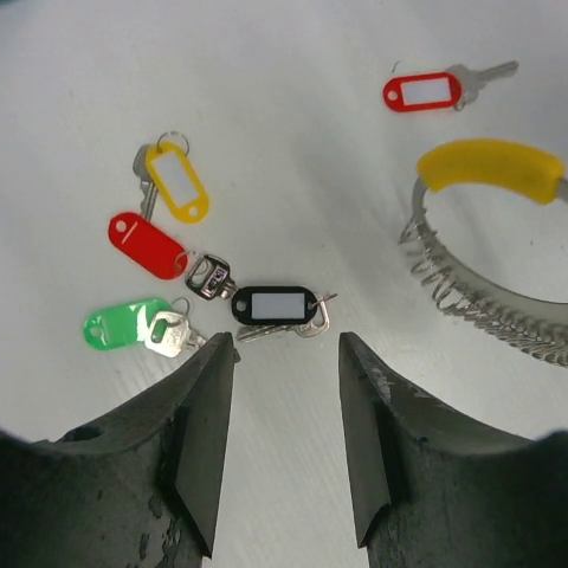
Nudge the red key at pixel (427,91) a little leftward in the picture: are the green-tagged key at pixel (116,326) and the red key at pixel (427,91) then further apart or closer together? Closer together
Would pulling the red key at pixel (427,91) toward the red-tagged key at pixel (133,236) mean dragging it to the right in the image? No
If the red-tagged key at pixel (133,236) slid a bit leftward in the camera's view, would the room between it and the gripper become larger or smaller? Larger
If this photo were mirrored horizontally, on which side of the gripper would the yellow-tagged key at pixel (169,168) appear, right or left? Right
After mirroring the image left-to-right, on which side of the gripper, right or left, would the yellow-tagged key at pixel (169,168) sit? Right
